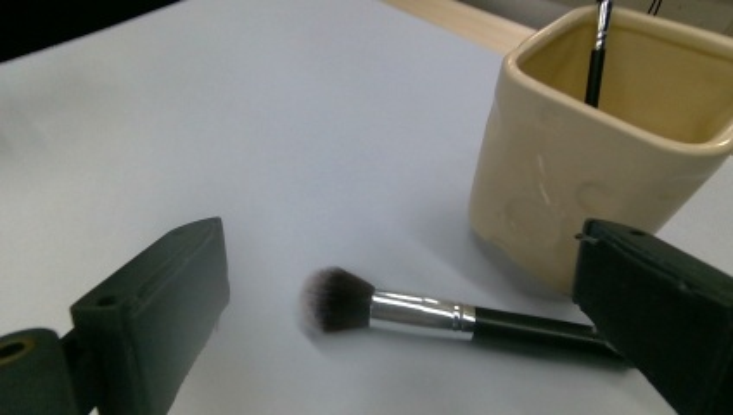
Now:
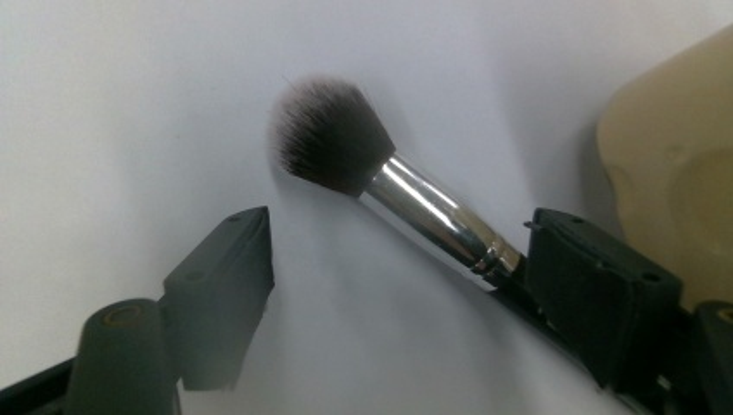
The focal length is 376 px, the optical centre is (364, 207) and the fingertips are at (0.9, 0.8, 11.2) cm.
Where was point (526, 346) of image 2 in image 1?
[518, 367]
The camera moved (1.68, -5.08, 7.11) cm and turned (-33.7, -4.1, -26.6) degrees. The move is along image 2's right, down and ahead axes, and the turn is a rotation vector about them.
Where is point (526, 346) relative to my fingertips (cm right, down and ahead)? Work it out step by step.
Match in image 1: (518, 367)
Lens distortion: small
Corrected for the turn = (518, 367) rotated by (33.7, 4.1, 26.6) degrees = (498, 198)
Parallax in y = 198 − 346 = -148 px
Pixels from centre = 198 − 207 = -9 px
Depth = (focal length × move down − pixels from centre × move ahead) / parallax = (376 × (-5.08) − (-9) × 7.11) / (-148) = (-1910.08 − (-63.99)) / (-148) = -1846.09 / (-148) = 12.5 cm
Right of the camera = (x − centre x) × depth / focal length = (526 − 364) × 12.5 / 376 = 5.4 cm
Down from the camera = (y − centre y) × depth / focal length = (346 − 207) × 12.5 / 376 = 4.6 cm
Offset = (right, down, depth) − fingertips = (5.4, 4.6, 12.5) − (0.9, 0.8, 11.2) = (4.5, 3.8, 1.3) cm
Between the fingers? no
